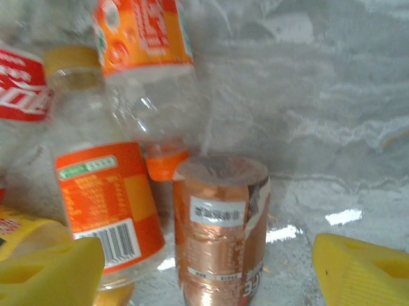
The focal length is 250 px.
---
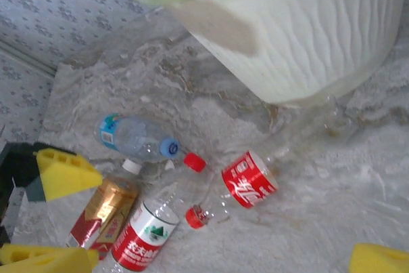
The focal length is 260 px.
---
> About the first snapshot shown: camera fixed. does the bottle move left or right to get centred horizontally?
right
